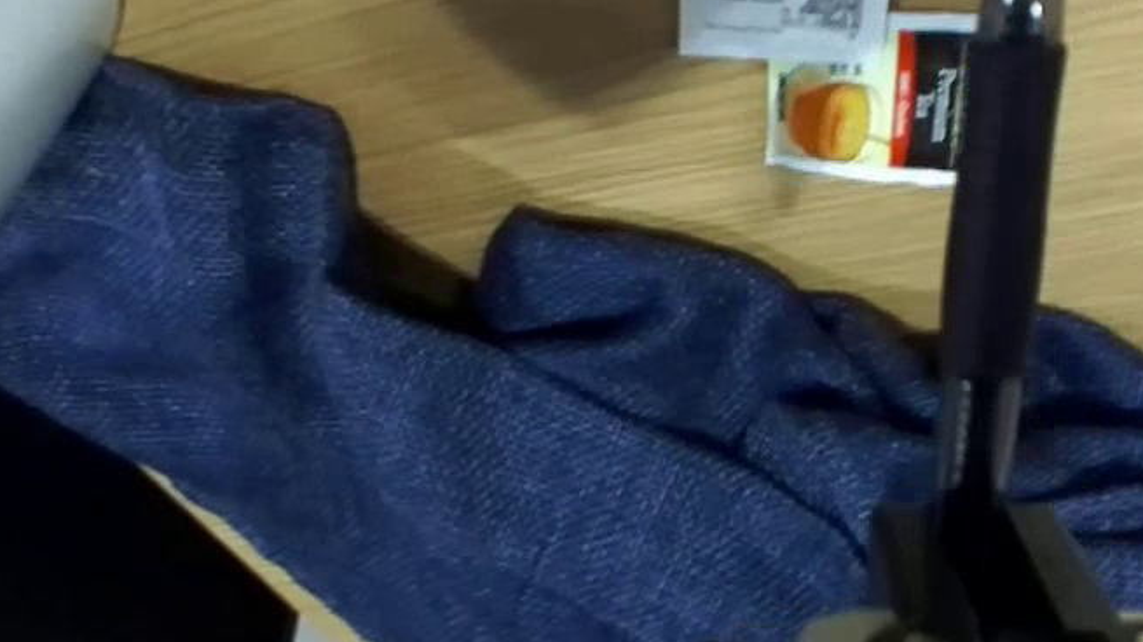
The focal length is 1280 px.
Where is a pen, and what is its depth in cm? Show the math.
Position in the image: (1018, 56)
Edge pixels: (954, 204), (1044, 214)
Size in the image = √((1044 - 954)² + (214 - 204)²) = 91 px
True size ≈ 1.0 cm
Depth = focal length · true size / size in the image = 1280 · 1.0 / 91 = 14.1 cm
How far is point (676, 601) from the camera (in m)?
0.451
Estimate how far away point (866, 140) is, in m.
0.381
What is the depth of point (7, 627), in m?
0.843
